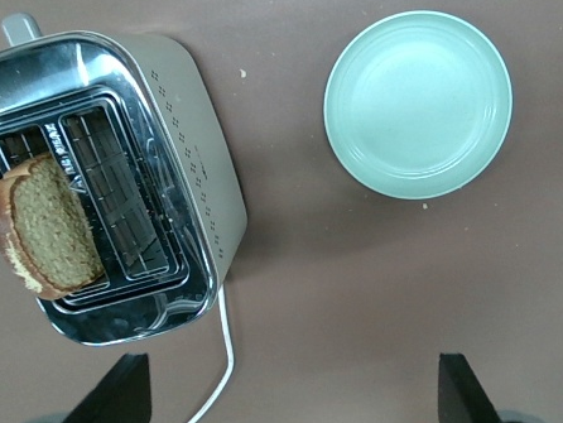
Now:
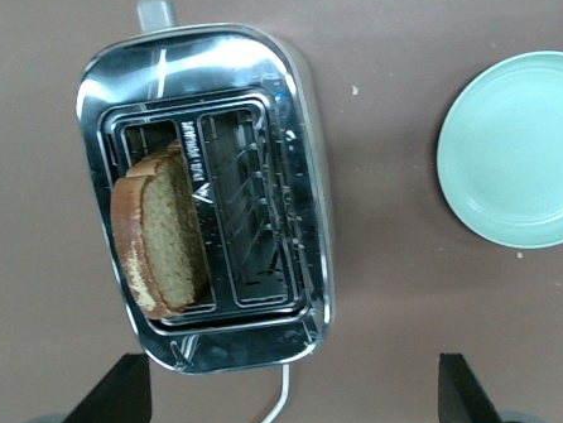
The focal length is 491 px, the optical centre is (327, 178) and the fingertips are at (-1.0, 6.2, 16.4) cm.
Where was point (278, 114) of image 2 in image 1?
[126, 106]
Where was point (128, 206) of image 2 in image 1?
out of view
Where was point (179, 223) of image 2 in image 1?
[66, 214]
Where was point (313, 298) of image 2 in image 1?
[194, 265]
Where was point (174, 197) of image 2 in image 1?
[58, 192]
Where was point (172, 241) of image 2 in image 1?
[58, 230]
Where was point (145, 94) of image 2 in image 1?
[8, 104]
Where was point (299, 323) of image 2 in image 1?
[185, 289]
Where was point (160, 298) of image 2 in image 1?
[45, 280]
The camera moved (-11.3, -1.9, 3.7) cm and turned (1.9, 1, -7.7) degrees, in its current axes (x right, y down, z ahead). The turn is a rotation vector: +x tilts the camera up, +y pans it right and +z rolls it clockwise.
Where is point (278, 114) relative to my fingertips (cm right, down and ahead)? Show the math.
Same point in image 1: (126, 106)
Lens distortion: small
With the camera's turn undone = (126, 106) rotated by (-1.9, -1, 7.7) degrees = (127, 95)
Parallax in x = 127 - 278 = -151 px
Pixels from centre = 127 - 327 = -200 px
Depth = (focal length × move right - pixels from centre × move ahead) / parallax = (491 × (-11.3) - (-200) × 3.7) / (-151) = (-5548.3 - (-740)) / (-151) = -4808.3 / (-151) = 31.8 cm
Right of the camera = (x - centre x) × depth / focal length = (278 - 327) × 31.8 / 491 = -3.2 cm
Down from the camera = (y - centre y) × depth / focal length = (114 - 178) × 31.8 / 491 = -4.1 cm
Offset = (right, down, depth) - fingertips = (-3.2, -4.1, 31.8) - (-1.0, 6.2, 16.4) = (-2.2, -10.3, 15.4) cm
Would the fingertips close on that exact spot? no
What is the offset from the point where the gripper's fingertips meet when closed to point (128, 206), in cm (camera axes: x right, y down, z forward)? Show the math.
Same point in image 1: out of view, so can't triangulate
Depth ≈ 29.2 cm
Right of the camera = (x - centre x) × depth / focal length = (128 - 327) × 29.2 / 491 = -11.8 cm
Down from the camera = (y - centre y) × depth / focal length = (206 - 178) × 29.2 / 491 = 1.7 cm
Offset = (right, down, depth) - fingertips = (-11.8, 1.7, 29.2) - (-1.0, 6.2, 16.4) = (-10.8, -4.5, 12.8) cm
Would the fingertips close on that exact spot? no
